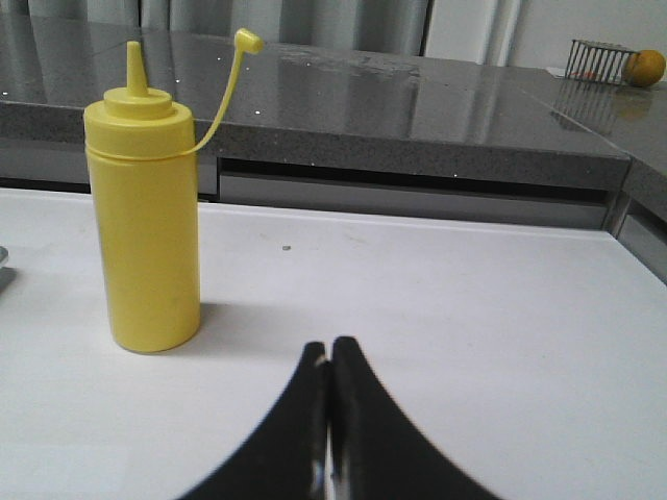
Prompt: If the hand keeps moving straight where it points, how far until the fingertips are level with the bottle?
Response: 19.0 cm

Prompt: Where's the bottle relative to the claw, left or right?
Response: left

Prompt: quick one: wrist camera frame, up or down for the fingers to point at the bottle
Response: up

